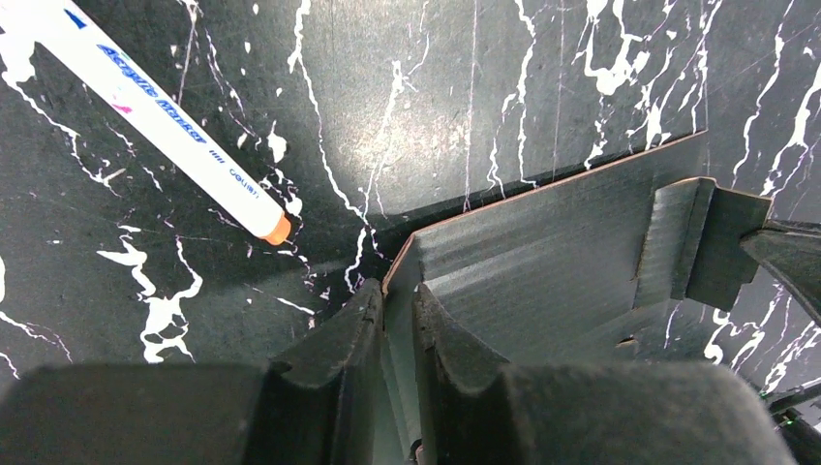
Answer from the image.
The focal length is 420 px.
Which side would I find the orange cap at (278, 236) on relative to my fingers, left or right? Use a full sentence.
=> The orange cap at (278, 236) lies to the gripper's left.
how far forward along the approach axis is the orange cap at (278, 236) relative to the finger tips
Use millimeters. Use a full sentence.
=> The orange cap at (278, 236) lies ahead of the gripper tips, along the gripper axis, by 9mm.
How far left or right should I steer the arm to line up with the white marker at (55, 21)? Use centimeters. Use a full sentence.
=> For the fingers to line up with the white marker at (55, 21), the hand should shift 8.3cm left.
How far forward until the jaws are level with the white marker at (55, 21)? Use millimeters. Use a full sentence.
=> The forward distance from the fingertips along the approach axis to the white marker at (55, 21) is 24mm.
